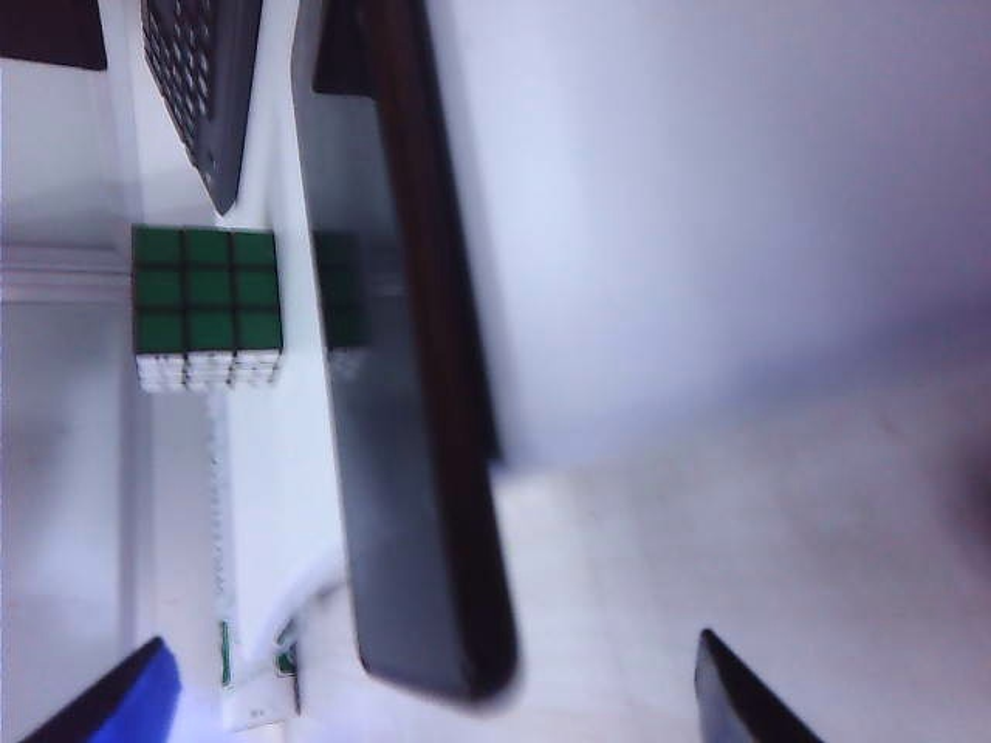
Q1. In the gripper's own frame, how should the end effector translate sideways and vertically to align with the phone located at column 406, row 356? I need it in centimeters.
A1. Shift 0.7 centimeters left and 2.7 centimeters up.

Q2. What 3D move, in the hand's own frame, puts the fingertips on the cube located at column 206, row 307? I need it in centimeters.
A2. Move 12.1 centimeters left, 5.2 centimeters down and 20.4 centimeters forward.

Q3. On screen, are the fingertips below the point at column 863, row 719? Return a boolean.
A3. False.

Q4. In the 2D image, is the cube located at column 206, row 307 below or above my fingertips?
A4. In the 2D image, the cube located at column 206, row 307 is above the fingertips.

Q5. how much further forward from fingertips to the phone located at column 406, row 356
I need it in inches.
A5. 1.2 inches.

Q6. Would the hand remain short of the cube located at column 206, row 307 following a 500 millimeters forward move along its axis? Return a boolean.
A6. false

